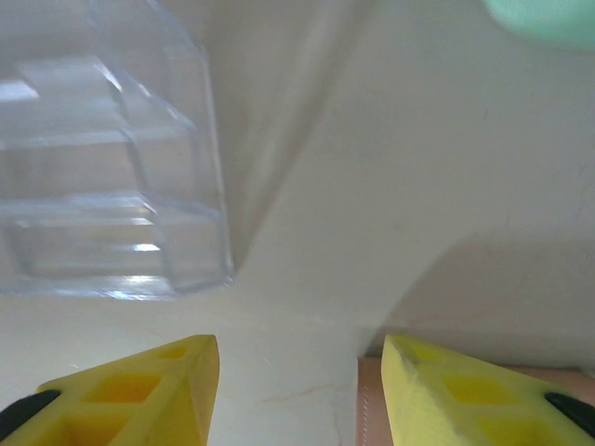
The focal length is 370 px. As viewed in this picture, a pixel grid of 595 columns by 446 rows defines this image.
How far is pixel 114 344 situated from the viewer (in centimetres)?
17.8

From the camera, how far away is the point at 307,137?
0.137 meters

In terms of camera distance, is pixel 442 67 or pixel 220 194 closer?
pixel 442 67

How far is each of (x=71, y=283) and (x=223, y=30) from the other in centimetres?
13.3

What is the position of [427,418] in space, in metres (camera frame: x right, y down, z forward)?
(0.023, 0.035, 0.064)

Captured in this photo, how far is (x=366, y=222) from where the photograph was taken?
142 mm

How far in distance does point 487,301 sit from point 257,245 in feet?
0.311

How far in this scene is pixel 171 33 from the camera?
0.436 feet

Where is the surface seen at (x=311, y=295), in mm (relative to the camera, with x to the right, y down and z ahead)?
(7, 30, 155)

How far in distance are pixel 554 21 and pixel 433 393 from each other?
0.111 meters

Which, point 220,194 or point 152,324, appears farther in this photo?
point 152,324

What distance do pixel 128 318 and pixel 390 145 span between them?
141 millimetres

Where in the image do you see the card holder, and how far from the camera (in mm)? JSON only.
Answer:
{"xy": [370, 413], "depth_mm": 166}

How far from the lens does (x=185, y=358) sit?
3.02 inches

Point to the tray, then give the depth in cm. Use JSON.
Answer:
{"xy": [102, 177], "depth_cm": 15.3}

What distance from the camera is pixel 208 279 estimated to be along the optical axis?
0.160 m

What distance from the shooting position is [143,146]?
0.147m

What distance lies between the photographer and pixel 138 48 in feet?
0.447

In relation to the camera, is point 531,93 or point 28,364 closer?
point 531,93
